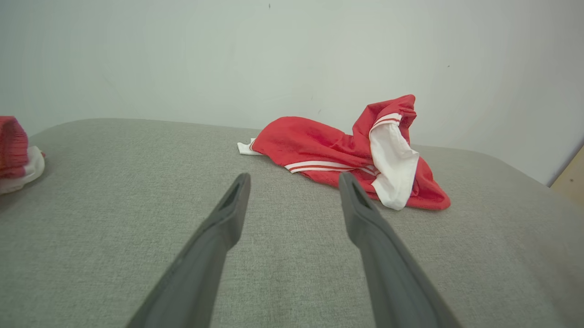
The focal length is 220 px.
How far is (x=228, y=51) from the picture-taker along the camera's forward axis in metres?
0.57

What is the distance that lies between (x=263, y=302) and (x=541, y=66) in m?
1.10

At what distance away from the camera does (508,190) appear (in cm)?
38.8

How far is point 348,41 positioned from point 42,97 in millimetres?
810

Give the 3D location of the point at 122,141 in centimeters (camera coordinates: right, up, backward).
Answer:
(-24.5, 2.2, -32.3)

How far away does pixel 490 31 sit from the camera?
25.08 inches

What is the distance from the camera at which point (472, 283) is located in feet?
0.68

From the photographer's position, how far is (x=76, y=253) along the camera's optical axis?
0.17 meters

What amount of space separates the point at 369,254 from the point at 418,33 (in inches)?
28.80

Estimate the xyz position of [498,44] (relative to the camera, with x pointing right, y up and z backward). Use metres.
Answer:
(0.631, 0.342, -0.660)

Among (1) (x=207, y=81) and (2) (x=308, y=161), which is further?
(1) (x=207, y=81)

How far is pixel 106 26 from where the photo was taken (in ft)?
1.66

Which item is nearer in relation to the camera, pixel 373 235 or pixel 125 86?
pixel 373 235

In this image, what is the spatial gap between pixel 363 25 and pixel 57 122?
857 mm

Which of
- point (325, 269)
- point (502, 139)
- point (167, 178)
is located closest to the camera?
point (325, 269)

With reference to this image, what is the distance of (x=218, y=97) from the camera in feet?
2.02

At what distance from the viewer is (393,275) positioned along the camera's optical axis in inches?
2.37

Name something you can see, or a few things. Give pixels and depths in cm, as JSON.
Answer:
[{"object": "garment", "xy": [319, 146], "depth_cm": 30.7}]
